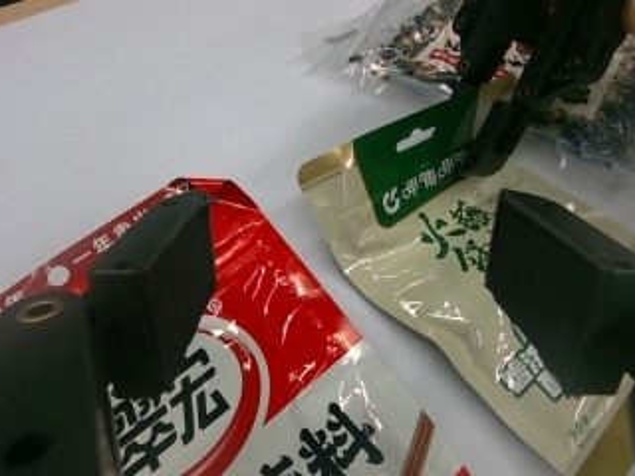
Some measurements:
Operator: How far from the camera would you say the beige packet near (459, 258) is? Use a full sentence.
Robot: The beige packet near (459, 258) lies at roughly 0.206 meters from the camera.
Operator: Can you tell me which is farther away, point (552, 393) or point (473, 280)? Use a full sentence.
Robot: Looking at point (552, 393) and point (473, 280), the one further back is point (473, 280).
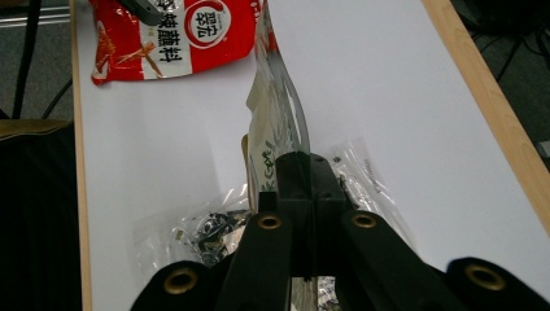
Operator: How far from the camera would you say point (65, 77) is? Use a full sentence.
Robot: Point (65, 77) lies at roughly 1.037 meters from the camera.
